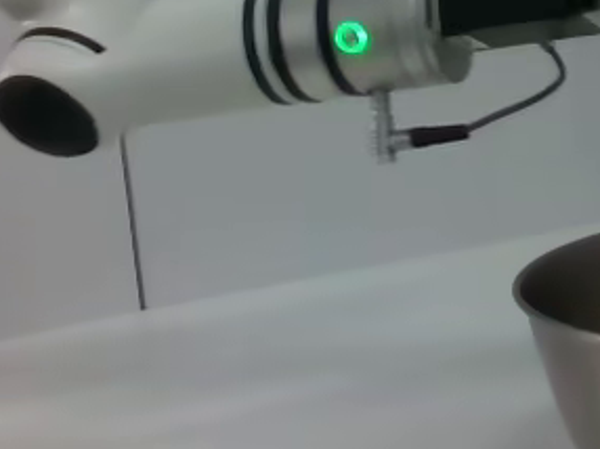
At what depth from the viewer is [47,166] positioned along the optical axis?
0.861 metres

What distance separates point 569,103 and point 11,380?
470 mm

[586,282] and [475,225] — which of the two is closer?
[586,282]

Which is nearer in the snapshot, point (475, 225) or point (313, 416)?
point (313, 416)

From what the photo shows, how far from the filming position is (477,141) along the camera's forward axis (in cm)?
95.9

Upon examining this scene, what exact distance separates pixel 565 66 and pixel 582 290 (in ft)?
1.766

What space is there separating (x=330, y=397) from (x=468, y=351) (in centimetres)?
9.4

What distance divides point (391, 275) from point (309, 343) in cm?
16.9

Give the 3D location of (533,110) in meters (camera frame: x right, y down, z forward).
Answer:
(0.181, -0.088, 0.970)

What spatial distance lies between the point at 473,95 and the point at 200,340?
0.981 ft

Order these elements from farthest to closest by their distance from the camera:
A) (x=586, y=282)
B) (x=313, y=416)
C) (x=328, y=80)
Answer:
1. (x=313, y=416)
2. (x=328, y=80)
3. (x=586, y=282)

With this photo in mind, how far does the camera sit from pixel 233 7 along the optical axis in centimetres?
55.2

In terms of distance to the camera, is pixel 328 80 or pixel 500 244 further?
pixel 500 244

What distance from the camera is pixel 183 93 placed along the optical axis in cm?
56.7

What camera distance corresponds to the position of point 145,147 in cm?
87.9

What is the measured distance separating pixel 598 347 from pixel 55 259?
1.843 feet

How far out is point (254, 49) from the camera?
544 millimetres

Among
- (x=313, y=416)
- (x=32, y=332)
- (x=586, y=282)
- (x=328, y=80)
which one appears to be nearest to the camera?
(x=586, y=282)

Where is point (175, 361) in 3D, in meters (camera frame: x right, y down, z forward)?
(-0.070, 0.078, 0.754)

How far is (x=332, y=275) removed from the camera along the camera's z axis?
36.75 inches

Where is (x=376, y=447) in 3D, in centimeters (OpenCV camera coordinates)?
(3.4, 9.7, 56.6)

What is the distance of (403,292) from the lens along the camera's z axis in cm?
85.4

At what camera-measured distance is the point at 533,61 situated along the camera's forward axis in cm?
96.4
